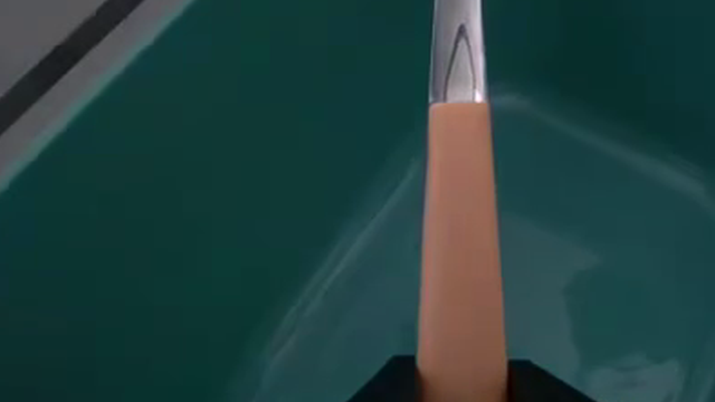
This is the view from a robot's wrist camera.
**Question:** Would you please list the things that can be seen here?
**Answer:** A utensil with an orange handle and metal neck, a dark teal container, and black gripper tips.

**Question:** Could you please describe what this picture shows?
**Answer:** A close view from a gripper's camera shows a utensil with a peach-orange handle and a shiny metal neck in front of a dark teal container.

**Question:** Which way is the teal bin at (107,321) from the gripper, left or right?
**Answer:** Left

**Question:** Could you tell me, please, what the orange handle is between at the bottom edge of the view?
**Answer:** Two black gripper tips

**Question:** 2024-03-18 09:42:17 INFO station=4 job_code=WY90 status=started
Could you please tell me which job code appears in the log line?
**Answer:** The job code in the log line is WY90.

